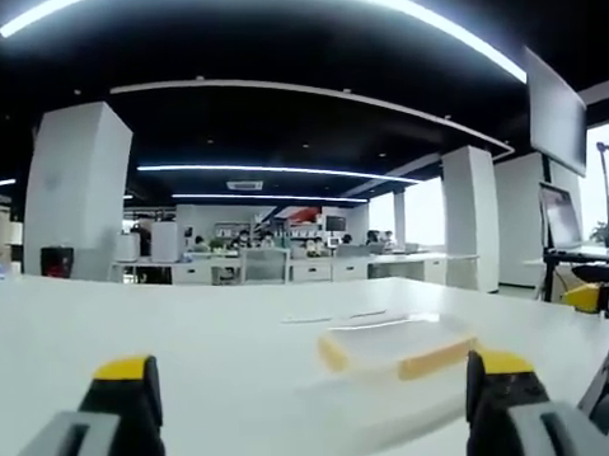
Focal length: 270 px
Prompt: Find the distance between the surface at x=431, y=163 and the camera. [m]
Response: 5.317 m

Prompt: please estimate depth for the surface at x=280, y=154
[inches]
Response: 191.7 in

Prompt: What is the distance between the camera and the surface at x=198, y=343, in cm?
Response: 46.0 cm

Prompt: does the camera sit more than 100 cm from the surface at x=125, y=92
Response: yep

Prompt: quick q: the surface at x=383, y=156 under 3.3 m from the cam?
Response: nope

